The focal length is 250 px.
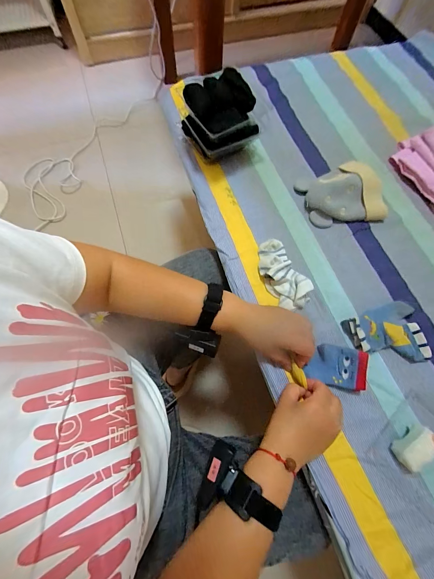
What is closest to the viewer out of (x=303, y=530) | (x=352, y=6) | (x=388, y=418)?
(x=303, y=530)

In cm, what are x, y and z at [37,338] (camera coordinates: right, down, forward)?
(-13.3, 3.6, 18.9)

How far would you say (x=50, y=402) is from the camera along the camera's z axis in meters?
0.183

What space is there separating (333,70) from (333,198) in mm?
480

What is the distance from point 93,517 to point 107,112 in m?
1.690

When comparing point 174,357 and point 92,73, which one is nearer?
point 174,357

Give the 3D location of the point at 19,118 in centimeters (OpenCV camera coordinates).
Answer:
(-117.4, -101.3, 150.8)

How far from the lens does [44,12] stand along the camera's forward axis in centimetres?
140.1

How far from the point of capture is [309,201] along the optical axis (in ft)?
1.654

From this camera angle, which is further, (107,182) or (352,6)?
(352,6)

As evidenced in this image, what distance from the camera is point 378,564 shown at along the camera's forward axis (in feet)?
0.989

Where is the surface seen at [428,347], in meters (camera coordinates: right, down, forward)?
(0.337, 0.092, 0.404)

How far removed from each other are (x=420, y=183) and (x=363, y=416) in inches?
19.23

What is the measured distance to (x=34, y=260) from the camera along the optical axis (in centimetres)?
23.8

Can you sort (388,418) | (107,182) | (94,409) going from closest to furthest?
(94,409)
(388,418)
(107,182)

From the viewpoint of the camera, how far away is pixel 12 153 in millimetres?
1271

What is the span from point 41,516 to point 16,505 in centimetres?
1.6

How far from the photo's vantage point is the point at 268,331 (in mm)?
362

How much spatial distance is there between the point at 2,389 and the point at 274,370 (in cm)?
34.2

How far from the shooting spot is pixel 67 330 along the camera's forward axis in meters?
0.208

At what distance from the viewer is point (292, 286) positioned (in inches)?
17.43

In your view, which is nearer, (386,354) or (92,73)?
(386,354)

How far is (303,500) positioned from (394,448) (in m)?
0.146
